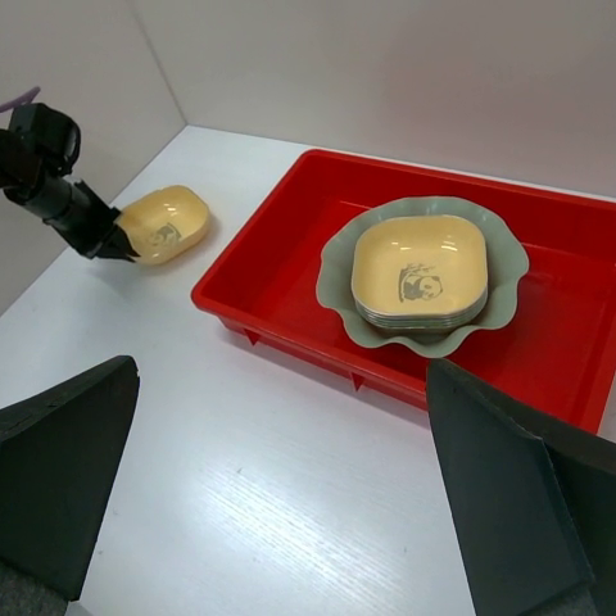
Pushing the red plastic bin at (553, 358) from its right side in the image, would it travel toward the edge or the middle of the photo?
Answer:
the middle
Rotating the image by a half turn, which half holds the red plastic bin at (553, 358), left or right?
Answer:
left
